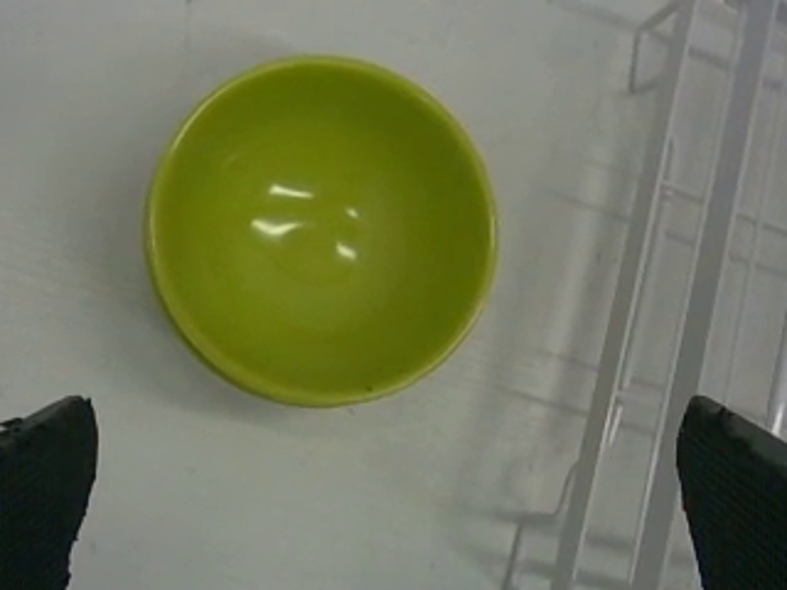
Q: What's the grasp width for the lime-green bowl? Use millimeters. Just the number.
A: 111
